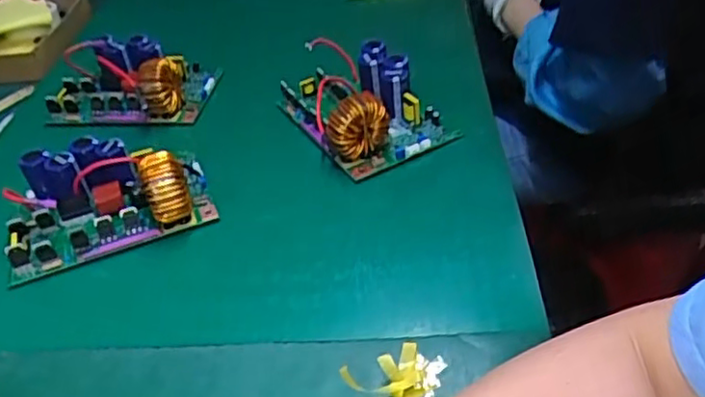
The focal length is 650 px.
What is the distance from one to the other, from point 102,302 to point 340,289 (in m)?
0.200

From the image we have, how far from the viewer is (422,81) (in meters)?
1.042

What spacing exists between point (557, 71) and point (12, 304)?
2.024 ft

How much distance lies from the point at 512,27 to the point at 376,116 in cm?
30.3

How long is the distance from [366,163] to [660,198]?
49.9 cm

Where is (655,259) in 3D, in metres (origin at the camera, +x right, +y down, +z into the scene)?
(0.455, 0.092, 0.979)

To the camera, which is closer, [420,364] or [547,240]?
[420,364]

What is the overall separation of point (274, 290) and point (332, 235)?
75 mm

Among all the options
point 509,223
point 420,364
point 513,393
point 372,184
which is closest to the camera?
point 513,393

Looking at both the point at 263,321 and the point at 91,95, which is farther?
the point at 91,95

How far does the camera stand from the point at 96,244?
60.5 cm

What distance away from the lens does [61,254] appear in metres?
0.593

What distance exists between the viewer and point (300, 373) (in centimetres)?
48.5

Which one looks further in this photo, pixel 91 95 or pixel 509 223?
pixel 91 95

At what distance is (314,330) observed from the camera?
0.517 meters

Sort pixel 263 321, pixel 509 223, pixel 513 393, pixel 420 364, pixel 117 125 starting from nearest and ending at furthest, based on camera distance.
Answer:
pixel 513 393
pixel 420 364
pixel 263 321
pixel 509 223
pixel 117 125

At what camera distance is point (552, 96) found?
2.548 ft

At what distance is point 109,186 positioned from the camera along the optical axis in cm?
64.4

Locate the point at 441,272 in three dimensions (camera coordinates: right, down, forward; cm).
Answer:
(7.5, 6.2, 55.2)

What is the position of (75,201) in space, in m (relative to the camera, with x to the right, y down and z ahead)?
(-0.270, 0.003, 0.635)

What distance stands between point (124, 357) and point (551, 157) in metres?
0.657

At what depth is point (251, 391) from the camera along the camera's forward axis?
47.8cm

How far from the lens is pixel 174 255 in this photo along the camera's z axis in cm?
59.4
